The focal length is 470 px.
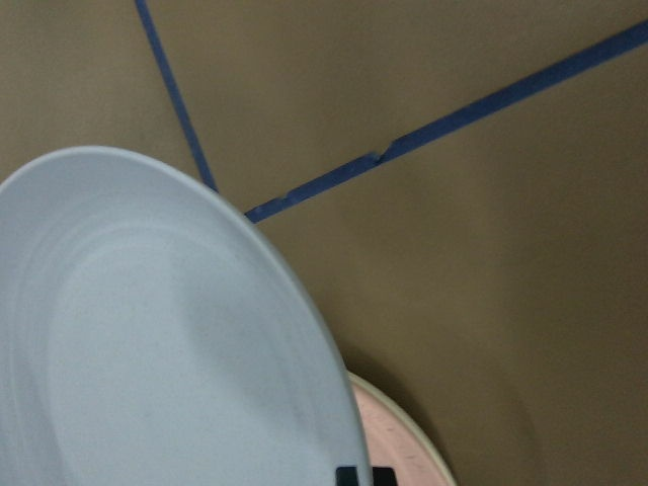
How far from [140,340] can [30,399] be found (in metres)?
0.076

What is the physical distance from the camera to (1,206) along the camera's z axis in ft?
0.641

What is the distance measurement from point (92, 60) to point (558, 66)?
1.129 feet

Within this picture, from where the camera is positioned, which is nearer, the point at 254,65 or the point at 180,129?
the point at 254,65

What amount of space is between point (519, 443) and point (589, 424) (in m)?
0.038

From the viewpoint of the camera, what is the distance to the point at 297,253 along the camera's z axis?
1.023 feet

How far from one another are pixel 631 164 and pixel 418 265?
4.60 inches

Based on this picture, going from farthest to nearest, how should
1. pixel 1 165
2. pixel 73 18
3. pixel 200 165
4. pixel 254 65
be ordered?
pixel 1 165
pixel 73 18
pixel 200 165
pixel 254 65

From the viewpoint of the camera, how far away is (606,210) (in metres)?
0.230

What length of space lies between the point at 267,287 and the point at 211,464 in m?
0.076

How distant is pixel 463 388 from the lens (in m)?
0.270

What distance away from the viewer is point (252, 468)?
6.94 inches

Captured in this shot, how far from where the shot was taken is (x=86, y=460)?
0.212m

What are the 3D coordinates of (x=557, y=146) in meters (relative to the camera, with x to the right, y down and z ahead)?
(0.117, -0.048, 0.236)

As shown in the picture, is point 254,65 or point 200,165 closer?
point 254,65

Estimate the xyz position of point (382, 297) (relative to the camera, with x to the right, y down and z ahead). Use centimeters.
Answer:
(3.5, 3.4, 28.8)

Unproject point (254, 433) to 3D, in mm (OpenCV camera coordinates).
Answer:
(-27, 73, 177)

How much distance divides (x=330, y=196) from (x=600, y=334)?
167 millimetres

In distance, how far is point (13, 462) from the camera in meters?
0.222

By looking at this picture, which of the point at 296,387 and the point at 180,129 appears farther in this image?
the point at 180,129

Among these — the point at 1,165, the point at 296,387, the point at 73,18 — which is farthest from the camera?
the point at 1,165

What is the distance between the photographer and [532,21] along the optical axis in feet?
0.772

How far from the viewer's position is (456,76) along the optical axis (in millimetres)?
255
